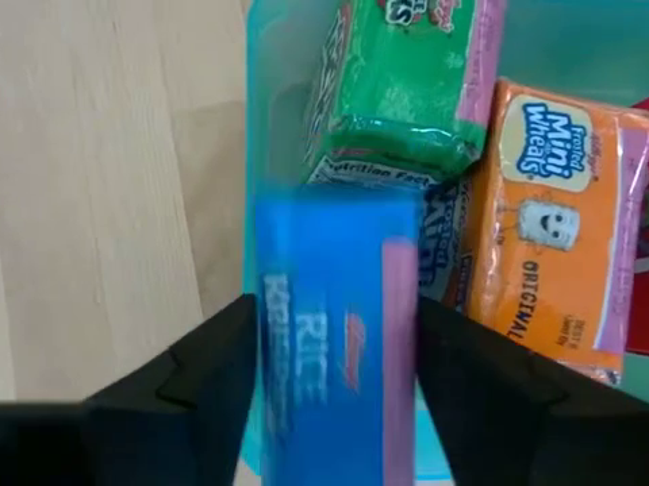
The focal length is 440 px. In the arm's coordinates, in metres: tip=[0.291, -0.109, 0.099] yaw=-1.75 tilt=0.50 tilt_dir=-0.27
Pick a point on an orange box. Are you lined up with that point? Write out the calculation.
Orange box: at (556, 222)
Where the gripper would land: (339, 314)
Error right in the image ≈ 0.048 m
Error up in the image ≈ 0.021 m
Image right, in the arm's axes = (cos(yaw), sin(yaw)) = (cos(-1.75), sin(-1.75)) = (-0.178, -0.984)
Image up, in the arm's axes = (-sin(yaw), cos(yaw)) = (0.984, -0.178)
Move = error right × image right + error up × image up = 0.048 × (-0.178, -0.984) + 0.021 × (0.984, -0.178) = (0.012, -0.051) m
New position = tip + move = (0.291, -0.109) + (0.012, -0.051) = (0.303, -0.160) m
Distance to move = √(0.012² + (-0.051)²) = 0.052 m
Lined up (within 0.02 m)? 0.052 ≥ 0.02, so no
